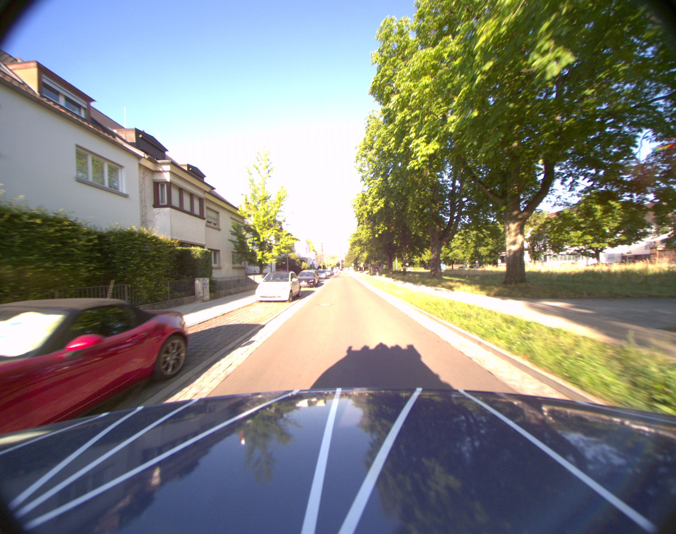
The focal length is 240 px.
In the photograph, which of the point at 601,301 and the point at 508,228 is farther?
the point at 508,228

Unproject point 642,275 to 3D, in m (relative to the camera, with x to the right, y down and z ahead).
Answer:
(15.50, 0.28, 12.13)

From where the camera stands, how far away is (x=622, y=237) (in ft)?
89.0

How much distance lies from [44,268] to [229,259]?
15330 millimetres

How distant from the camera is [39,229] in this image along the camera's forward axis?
545 centimetres

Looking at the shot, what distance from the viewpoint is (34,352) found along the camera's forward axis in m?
2.15

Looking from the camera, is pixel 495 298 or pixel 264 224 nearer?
pixel 495 298

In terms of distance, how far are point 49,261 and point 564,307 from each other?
47.3 ft

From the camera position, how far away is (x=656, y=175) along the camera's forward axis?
33.6ft

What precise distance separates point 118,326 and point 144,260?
22.6 ft

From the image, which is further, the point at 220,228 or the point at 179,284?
the point at 220,228

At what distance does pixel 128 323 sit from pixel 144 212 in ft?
38.4

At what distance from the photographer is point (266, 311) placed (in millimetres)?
9708

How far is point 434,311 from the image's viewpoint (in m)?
7.81

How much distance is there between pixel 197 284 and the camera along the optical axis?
10.8 metres

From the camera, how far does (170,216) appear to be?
12.4 m

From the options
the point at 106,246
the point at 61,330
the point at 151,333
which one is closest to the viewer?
the point at 61,330

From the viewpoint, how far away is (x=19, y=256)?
5.07m

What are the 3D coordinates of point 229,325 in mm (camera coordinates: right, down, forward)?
(-3363, 1711, 7281)

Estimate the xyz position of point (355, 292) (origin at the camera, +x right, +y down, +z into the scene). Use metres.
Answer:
(1.07, 1.54, 16.01)

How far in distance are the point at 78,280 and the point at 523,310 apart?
1253cm

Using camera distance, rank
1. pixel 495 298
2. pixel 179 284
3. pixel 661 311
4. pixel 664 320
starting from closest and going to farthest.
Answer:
1. pixel 664 320
2. pixel 661 311
3. pixel 495 298
4. pixel 179 284

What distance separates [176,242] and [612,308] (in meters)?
18.0
